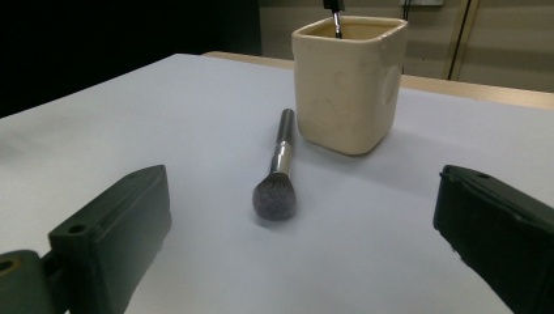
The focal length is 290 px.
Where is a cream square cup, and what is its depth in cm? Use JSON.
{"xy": [348, 81], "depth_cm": 22.5}
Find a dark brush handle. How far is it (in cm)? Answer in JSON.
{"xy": [335, 13], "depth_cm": 28.0}
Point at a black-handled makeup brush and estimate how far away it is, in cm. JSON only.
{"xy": [278, 173], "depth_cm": 23.3}
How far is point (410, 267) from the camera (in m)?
0.176
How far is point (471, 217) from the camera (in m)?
0.075
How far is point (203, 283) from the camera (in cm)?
18.3
